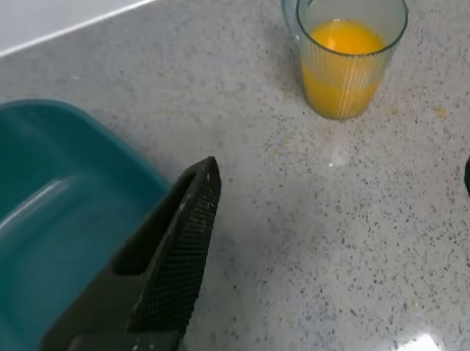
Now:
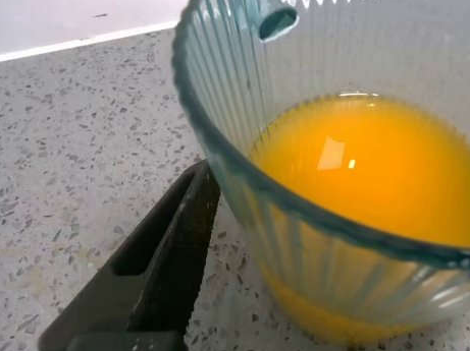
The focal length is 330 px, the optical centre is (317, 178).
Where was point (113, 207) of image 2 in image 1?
[236, 73]
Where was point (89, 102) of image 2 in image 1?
[207, 22]
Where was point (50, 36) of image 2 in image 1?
out of view
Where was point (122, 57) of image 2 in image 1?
out of view
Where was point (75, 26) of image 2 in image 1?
out of view
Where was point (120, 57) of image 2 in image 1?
out of view
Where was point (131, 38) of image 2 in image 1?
out of view
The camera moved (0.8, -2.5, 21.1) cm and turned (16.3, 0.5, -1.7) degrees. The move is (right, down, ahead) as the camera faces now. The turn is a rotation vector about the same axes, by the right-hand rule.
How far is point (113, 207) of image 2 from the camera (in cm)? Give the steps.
In image 1: (236, 73)
Lens distortion: small
With the camera's turn undone = (236, 73) rotated by (-16.3, -0.5, 1.7) degrees = (239, 168)
Parallax in x = 239 − 113 = 126 px
Pixels from centre = 239 − 317 = -78 px
Depth = (focal length × move right − pixels from centre × move ahead) / parallax = (330 × 0.8 − (-78) × 21.1) / 126 = (264 − (-1645.8)) / 126 = 1909.8 / 126 = 15.2 cm
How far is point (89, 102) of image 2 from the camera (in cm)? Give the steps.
In image 1: (207, 22)
Lens distortion: small
With the camera's turn undone = (207, 22) rotated by (-16.3, -0.5, 1.7) degrees = (216, 123)
Parallax in x = 216 − 89 = 127 px
Pixels from centre = 216 − 317 = -101 px
Depth = (focal length × move right − pixels from centre × move ahead) / parallax = (330 × 0.8 − (-101) × 21.1) / 127 = (264 − (-2131.1)) / 127 = 2395.1 / 127 = 18.9 cm
